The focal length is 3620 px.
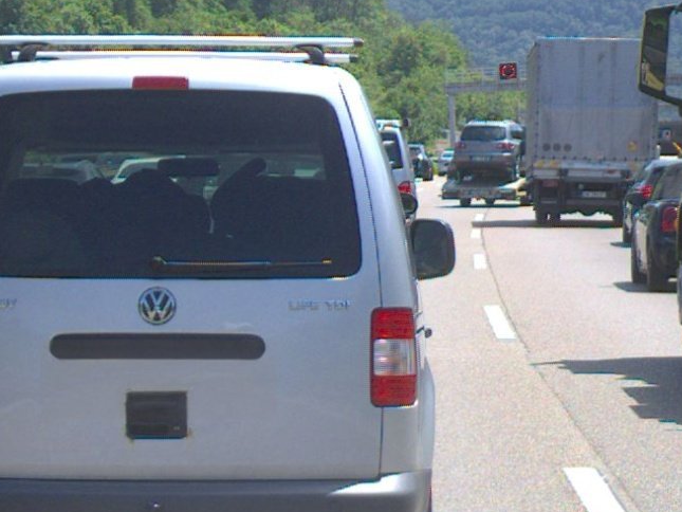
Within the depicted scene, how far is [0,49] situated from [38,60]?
0.84m

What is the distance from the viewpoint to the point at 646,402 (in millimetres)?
21831

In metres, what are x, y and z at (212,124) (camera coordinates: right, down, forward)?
(-0.46, -0.47, 12.95)

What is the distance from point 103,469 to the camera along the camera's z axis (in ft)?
35.4

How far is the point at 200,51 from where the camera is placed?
11.8m

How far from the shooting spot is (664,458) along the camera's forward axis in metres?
18.1

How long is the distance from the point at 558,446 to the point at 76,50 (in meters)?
7.26

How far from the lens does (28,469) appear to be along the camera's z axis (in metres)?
10.8

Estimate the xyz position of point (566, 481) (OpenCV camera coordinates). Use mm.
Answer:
(1036, 1032, 16667)

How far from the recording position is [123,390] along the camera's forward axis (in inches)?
425

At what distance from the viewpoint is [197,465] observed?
10770mm

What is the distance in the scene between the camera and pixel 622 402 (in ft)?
71.6

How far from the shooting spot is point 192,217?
455 inches

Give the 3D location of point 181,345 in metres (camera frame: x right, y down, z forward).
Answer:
(-0.47, 0.26, 10.79)

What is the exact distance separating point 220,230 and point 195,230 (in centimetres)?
10
